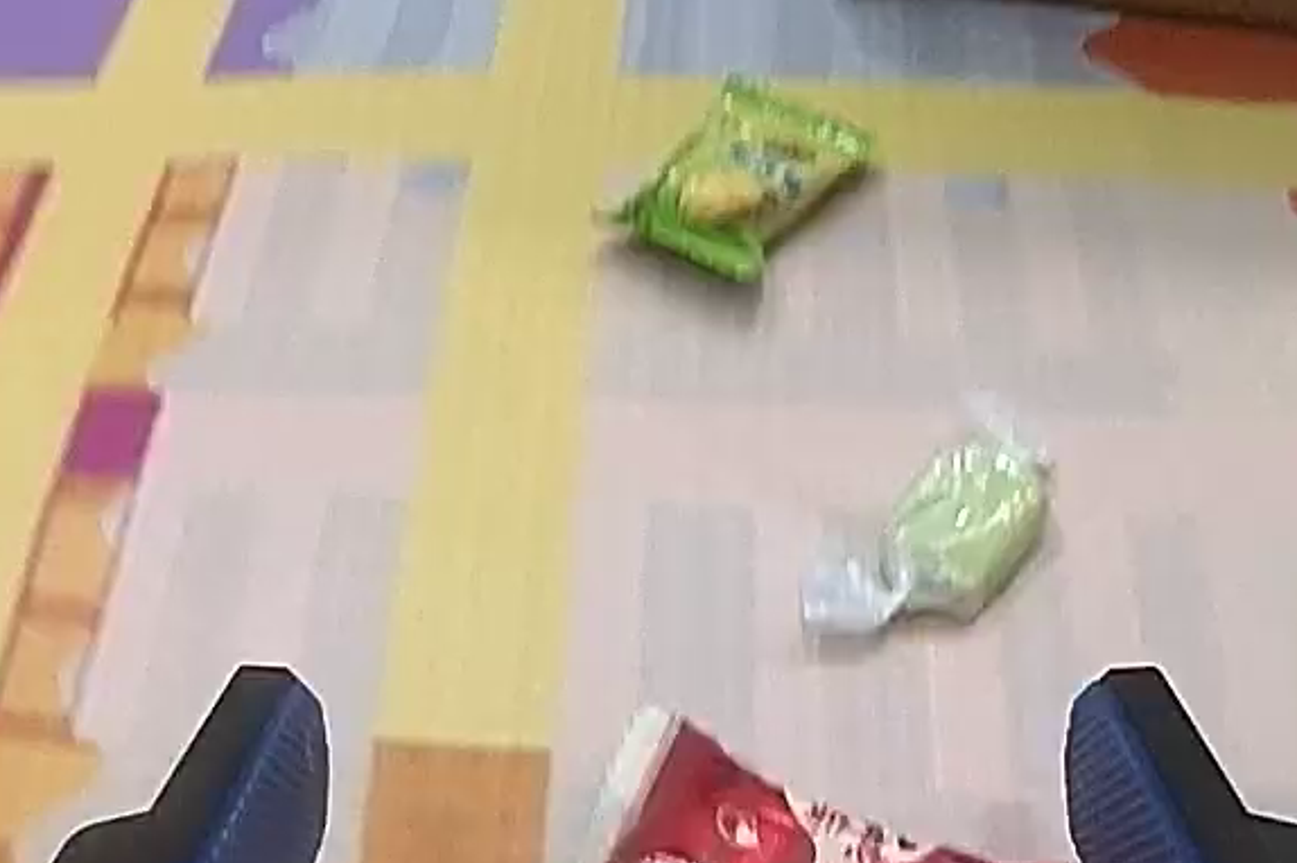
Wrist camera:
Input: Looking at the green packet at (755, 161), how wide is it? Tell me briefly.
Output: Somewhere near 2.5cm.
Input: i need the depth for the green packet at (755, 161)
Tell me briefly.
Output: 24.1cm from the camera.
